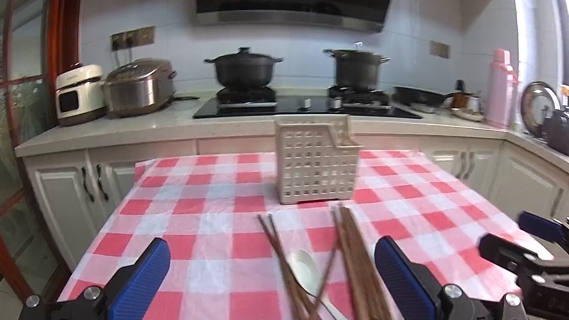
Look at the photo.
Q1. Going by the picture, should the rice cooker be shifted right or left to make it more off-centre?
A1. Left.

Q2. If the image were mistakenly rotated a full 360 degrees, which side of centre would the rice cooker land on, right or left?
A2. Left.

